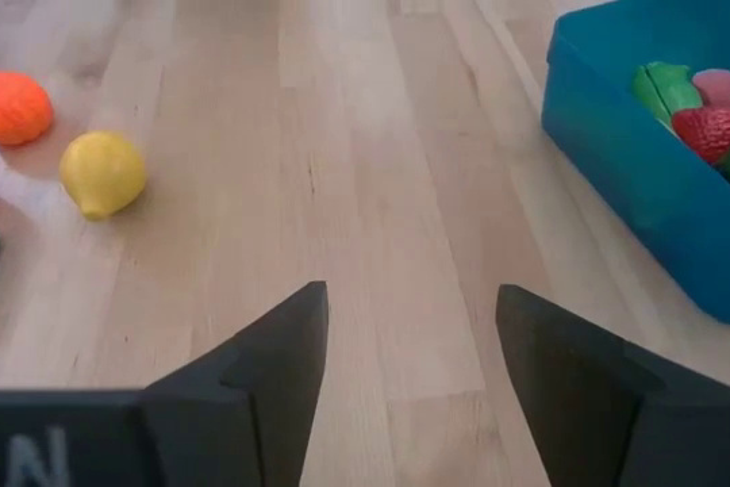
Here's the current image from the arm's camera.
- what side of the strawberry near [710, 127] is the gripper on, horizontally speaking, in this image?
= left
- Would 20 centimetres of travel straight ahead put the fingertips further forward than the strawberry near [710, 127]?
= yes
